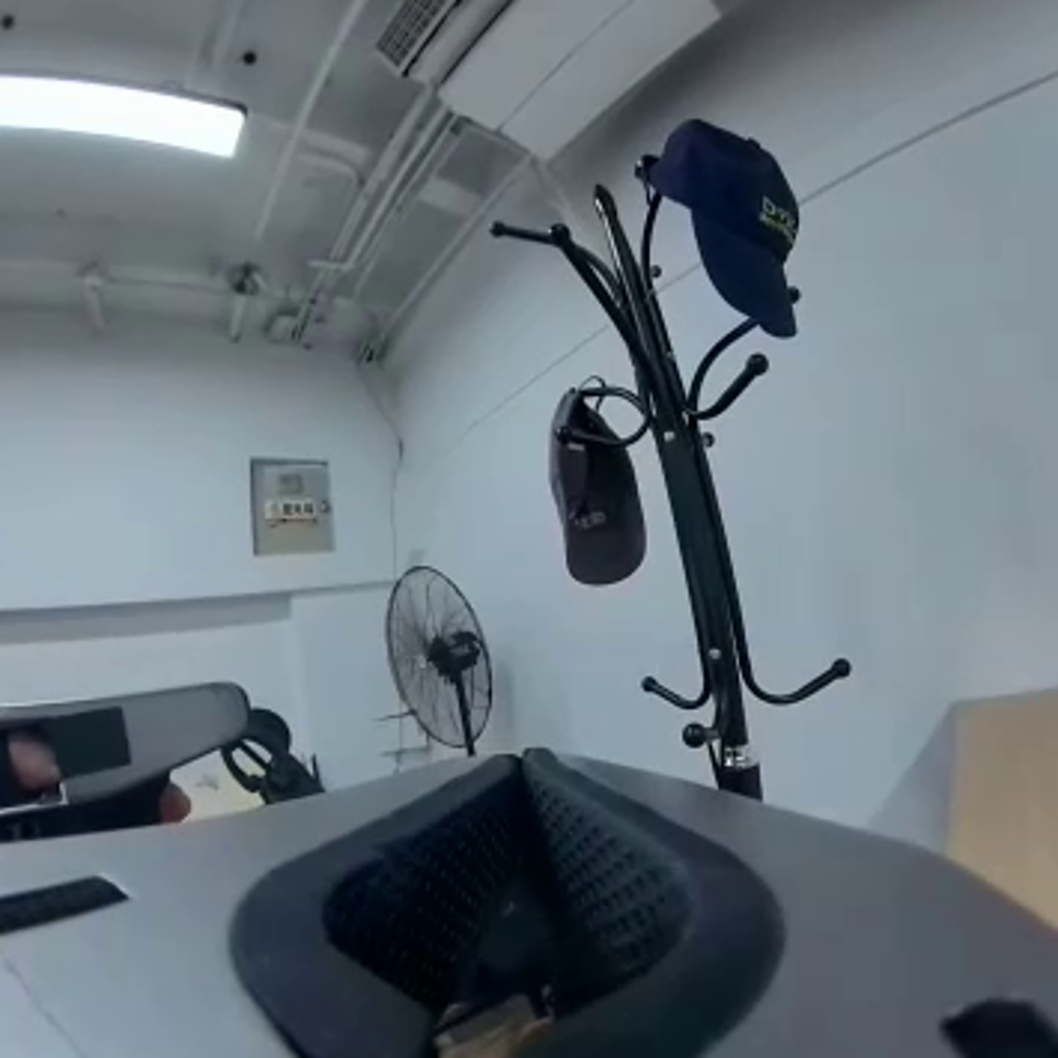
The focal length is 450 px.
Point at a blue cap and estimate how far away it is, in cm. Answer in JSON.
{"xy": [740, 219], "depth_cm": 36.3}
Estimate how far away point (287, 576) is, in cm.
233.1
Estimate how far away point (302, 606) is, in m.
2.37
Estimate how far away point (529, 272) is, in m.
1.92
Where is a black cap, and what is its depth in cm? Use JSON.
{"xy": [600, 484], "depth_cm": 72.6}
